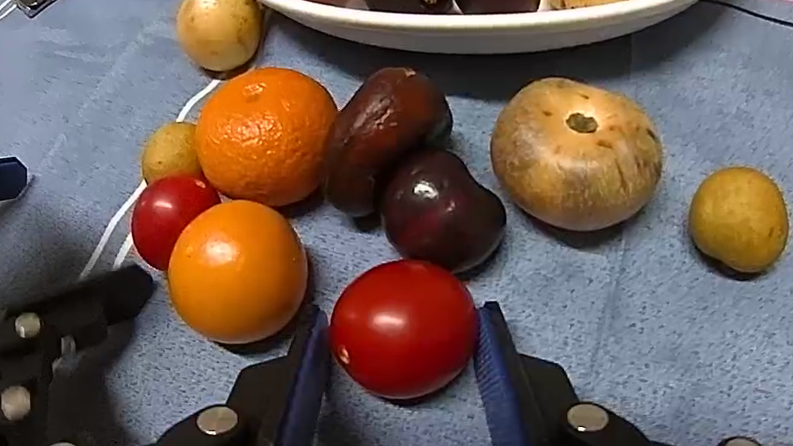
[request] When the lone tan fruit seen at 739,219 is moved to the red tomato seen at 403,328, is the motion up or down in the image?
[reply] Down.
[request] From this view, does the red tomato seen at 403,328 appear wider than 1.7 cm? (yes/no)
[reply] Yes.
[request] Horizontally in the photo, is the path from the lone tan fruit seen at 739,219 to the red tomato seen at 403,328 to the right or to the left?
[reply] Left.
